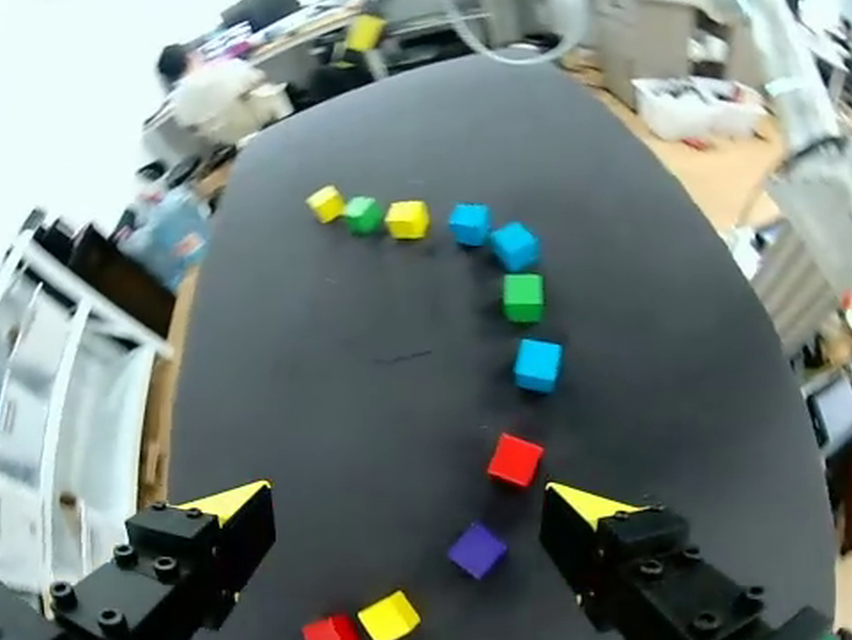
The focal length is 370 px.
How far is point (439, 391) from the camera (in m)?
0.315
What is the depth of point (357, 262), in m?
0.412
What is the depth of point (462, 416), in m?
0.299
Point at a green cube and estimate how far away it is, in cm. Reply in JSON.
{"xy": [524, 301], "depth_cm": 29.4}
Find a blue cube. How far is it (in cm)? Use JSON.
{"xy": [540, 358], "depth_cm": 27.0}
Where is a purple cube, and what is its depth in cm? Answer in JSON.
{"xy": [478, 548], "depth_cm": 22.4}
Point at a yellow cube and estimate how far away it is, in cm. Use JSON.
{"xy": [386, 619], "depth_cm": 21.7}
